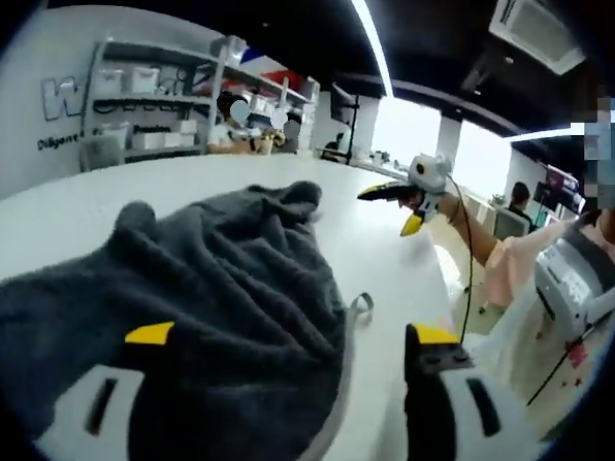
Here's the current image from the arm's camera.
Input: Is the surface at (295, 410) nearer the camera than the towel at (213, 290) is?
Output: yes
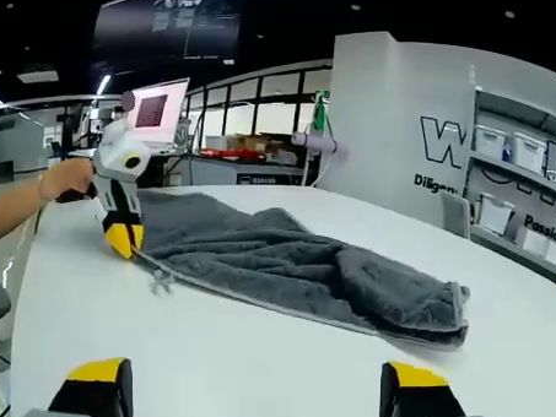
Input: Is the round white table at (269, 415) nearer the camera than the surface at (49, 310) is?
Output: yes
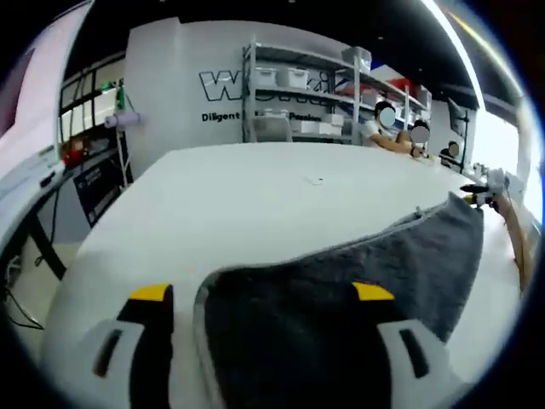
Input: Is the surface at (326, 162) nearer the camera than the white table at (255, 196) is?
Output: no
